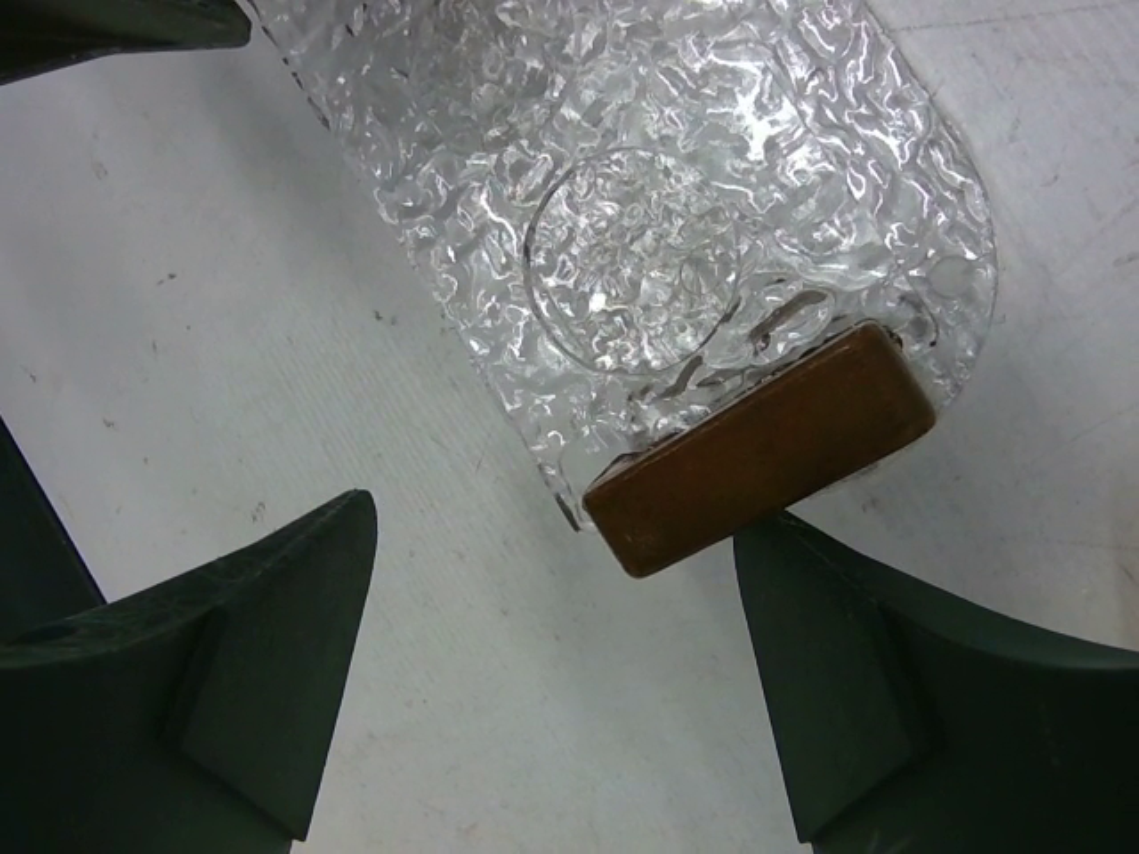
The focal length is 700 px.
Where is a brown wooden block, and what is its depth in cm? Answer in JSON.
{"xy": [848, 404], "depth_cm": 10.6}
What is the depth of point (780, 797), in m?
0.212
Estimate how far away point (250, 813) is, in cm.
9.0
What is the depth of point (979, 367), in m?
0.169
